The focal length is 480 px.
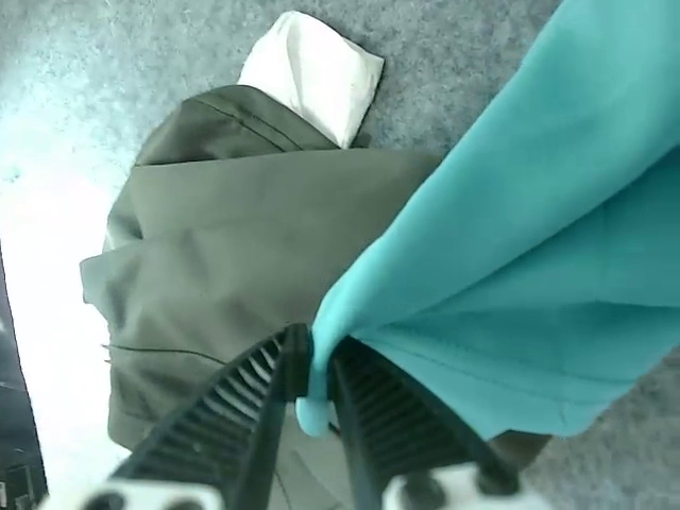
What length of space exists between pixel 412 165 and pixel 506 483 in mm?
103

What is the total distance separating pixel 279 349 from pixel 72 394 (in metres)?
0.232

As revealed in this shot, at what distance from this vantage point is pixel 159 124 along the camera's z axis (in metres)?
0.255

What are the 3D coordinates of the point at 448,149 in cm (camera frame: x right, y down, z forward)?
(4.3, -3.6, 17.3)

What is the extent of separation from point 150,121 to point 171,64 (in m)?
0.032

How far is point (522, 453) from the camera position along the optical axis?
0.479 feet

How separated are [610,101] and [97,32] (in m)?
0.278

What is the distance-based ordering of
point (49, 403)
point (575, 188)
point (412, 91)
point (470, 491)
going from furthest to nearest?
1. point (49, 403)
2. point (412, 91)
3. point (575, 188)
4. point (470, 491)

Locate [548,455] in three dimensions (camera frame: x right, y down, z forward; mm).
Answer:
(67, 63, 149)

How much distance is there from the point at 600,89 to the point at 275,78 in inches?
4.99

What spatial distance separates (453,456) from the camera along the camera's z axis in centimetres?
8.4

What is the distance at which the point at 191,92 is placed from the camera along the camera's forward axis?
0.241m

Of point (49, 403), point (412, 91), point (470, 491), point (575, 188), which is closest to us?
point (470, 491)

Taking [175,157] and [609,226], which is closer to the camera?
[609,226]

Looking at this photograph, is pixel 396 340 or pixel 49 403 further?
pixel 49 403

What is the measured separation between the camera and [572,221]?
12.7 centimetres

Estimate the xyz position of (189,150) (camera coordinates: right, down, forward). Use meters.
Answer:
(-0.063, -0.045, 0.218)

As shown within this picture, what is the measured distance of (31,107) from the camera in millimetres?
326

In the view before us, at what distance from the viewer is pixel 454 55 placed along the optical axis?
0.174 meters

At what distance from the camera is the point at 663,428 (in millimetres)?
134

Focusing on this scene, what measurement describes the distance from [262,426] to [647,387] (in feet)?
0.358

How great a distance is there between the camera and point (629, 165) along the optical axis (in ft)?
0.394

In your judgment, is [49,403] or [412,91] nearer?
[412,91]
